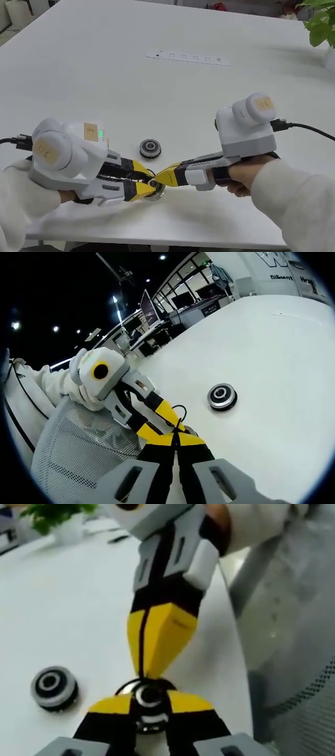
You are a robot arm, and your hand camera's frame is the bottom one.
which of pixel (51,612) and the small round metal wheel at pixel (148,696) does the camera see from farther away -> I'd go with pixel (51,612).
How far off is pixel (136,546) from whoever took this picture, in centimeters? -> It's about 53 cm away.
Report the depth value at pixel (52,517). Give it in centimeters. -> About 55 cm.
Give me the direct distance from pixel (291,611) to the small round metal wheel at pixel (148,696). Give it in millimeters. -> Just about 188 mm.
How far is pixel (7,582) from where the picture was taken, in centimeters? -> That's 36 cm.
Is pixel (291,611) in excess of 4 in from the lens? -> yes
